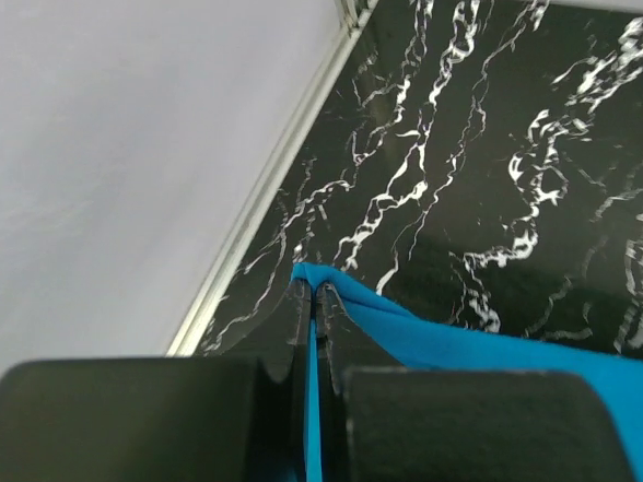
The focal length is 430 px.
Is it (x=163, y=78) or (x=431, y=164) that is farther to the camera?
(x=431, y=164)

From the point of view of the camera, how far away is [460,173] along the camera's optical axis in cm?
40.4

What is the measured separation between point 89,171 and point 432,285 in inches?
11.71

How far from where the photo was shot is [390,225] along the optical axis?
0.408 meters

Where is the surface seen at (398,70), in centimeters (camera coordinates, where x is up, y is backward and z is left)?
(18.7, -46.4, -8.4)

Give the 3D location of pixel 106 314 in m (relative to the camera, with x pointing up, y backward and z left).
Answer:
(-0.067, -0.389, 0.197)

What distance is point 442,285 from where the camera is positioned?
37.5 centimetres

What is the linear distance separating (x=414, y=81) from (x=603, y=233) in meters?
0.235

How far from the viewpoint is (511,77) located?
42.2 centimetres

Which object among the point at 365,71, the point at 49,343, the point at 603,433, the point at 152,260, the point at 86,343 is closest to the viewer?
the point at 603,433

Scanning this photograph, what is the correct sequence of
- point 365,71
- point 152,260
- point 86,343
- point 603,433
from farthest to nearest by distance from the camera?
point 365,71 → point 152,260 → point 86,343 → point 603,433

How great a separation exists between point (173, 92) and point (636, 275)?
1.342 ft

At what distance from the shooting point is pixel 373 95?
1.520 ft

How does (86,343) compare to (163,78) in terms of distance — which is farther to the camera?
(86,343)

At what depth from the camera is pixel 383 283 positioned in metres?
0.391

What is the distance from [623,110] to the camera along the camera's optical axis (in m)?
0.378

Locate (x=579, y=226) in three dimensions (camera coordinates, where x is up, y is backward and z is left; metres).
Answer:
(0.012, -0.358, -0.218)

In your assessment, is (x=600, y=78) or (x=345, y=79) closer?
(x=600, y=78)

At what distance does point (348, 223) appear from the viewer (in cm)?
42.2

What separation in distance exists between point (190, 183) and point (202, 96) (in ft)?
0.274

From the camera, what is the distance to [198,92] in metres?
0.389

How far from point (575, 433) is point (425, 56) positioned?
488 millimetres

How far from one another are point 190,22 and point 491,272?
0.332 metres
